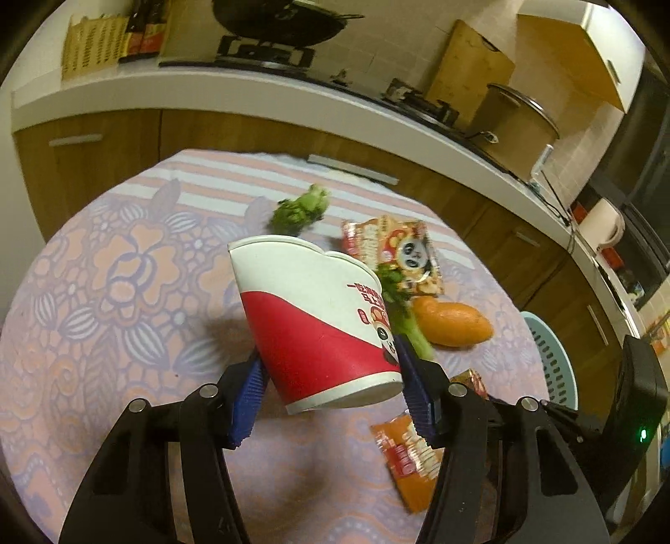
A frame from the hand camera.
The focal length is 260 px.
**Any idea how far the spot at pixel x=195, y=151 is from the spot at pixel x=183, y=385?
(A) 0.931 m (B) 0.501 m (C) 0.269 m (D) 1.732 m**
(C) 0.269 m

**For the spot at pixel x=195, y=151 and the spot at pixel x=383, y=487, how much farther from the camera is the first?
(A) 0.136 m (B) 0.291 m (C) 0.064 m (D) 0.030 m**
(A) 0.136 m

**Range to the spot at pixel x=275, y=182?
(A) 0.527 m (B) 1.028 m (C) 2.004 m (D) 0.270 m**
(D) 0.270 m

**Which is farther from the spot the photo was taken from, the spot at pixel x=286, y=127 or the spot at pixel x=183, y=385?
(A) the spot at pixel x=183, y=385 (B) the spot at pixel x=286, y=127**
(B) the spot at pixel x=286, y=127

